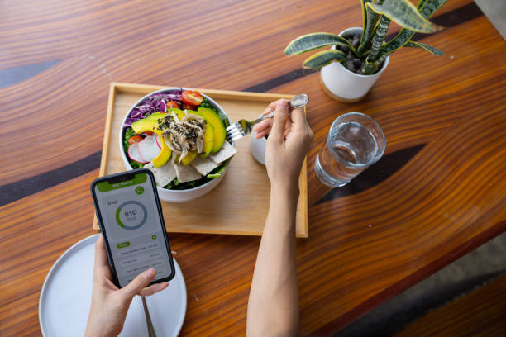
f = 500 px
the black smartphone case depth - 67.7 cm.
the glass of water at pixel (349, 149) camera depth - 83.5 cm.
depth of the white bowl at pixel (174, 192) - 71.6 cm.
